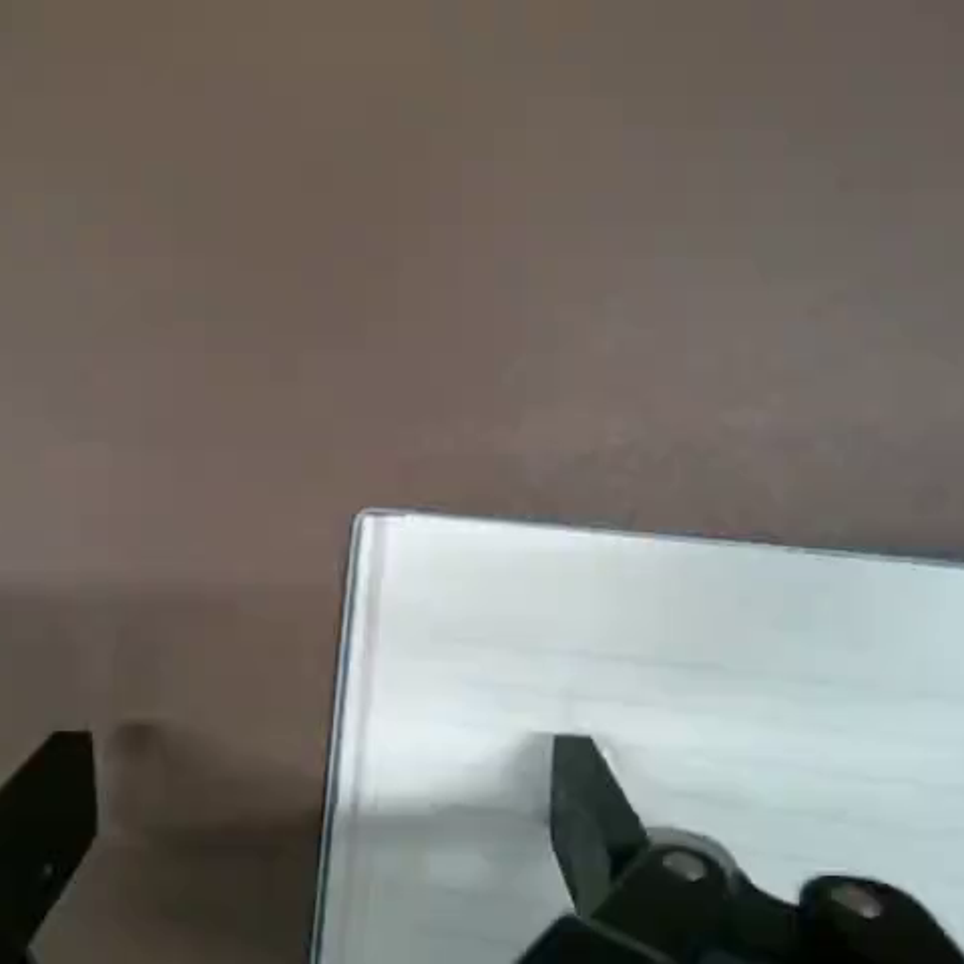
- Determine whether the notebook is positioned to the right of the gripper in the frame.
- yes
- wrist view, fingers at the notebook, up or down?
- Shift up, then it points at the notebook.
